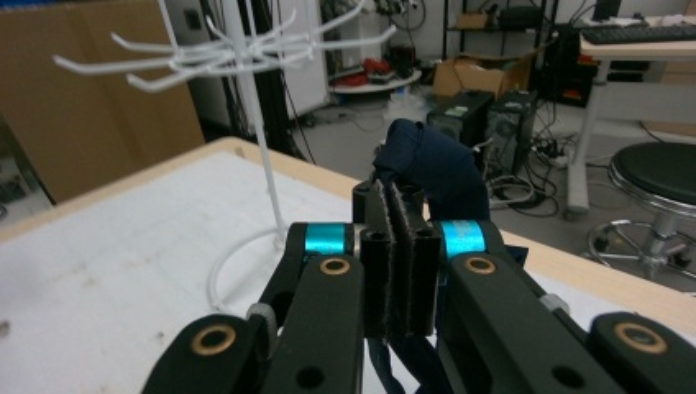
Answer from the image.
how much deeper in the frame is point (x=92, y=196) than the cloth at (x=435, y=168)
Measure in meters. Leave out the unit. 0.45
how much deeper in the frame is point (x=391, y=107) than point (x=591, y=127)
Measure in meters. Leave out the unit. 1.26
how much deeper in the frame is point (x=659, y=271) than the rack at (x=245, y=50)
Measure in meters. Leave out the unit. 0.84
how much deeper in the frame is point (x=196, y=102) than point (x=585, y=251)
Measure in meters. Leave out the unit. 1.16
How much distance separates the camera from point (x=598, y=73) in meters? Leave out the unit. 1.39
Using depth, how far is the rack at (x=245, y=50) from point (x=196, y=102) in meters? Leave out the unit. 2.44
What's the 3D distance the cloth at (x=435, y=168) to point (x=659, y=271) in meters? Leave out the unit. 1.35
